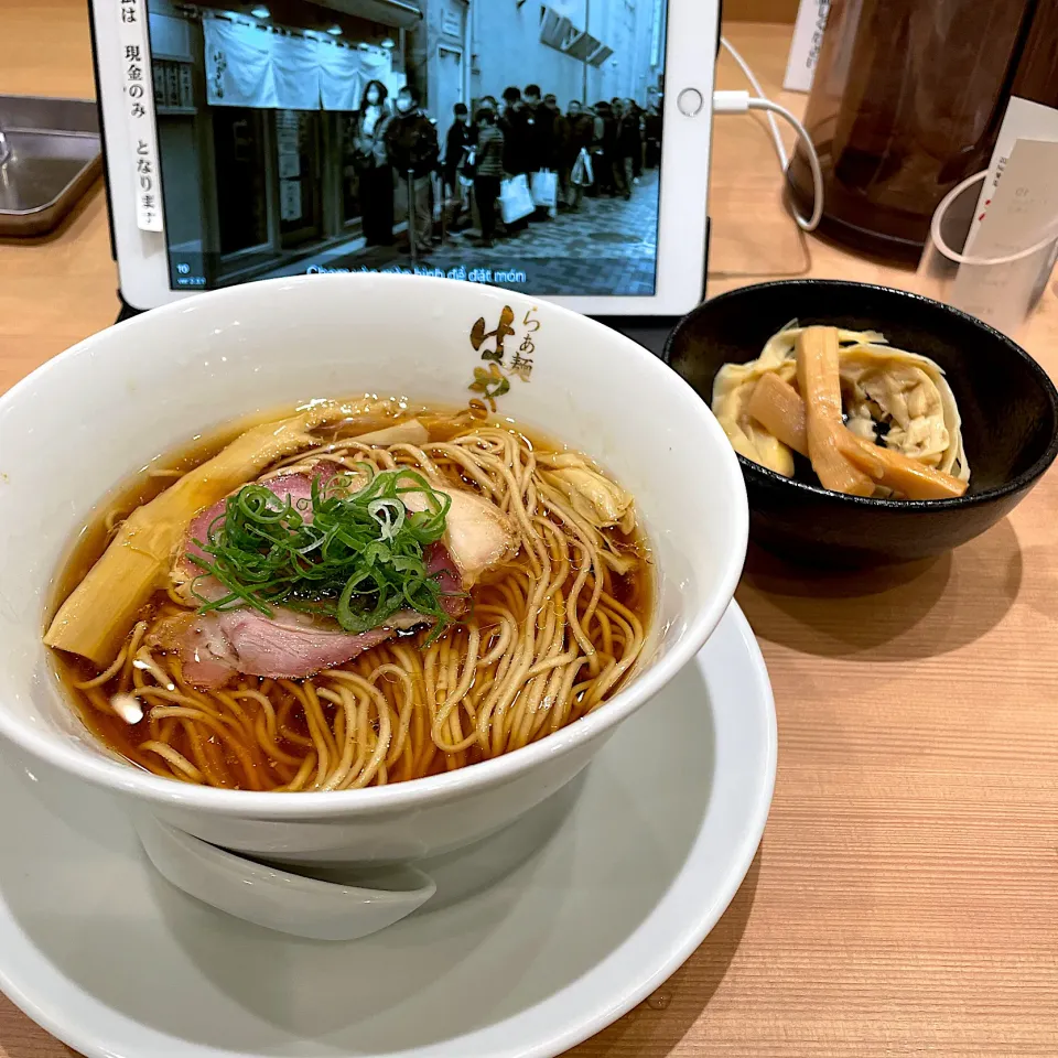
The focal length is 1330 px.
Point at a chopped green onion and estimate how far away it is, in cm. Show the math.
Position in the image: (328, 550)
Edges: (187, 557), (439, 539)
Size in the image = √((439 − 187)² + (557 − 539)²) = 253 px
Physical size ≈ 6.6 cm
Distance = focal length × physical size / size in the image = 1330 × 6.6 / 253 = 34.7 cm
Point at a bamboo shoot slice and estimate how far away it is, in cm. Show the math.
Position in the image: (163, 533)
Edges: (55, 648), (324, 403)
Size in the image = √((324 − 55)² + (648 − 403)²) = 364 px
Physical size ≈ 9.8 cm
Distance = focal length × physical size / size in the image = 1330 × 9.8 / 364 = 35.8 cm
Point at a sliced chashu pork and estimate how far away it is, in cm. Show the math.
Position in the image: (308, 633)
Edges: (165, 646), (513, 533)
Size in the image = √((513 − 165)² + (646 − 533)²) = 366 px
Physical size ≈ 9.6 cm
Distance = focal length × physical size / size in the image = 1330 × 9.6 / 366 = 34.9 cm
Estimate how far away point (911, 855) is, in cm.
35.4
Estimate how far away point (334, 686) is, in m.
0.345
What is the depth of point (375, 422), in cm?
40.3
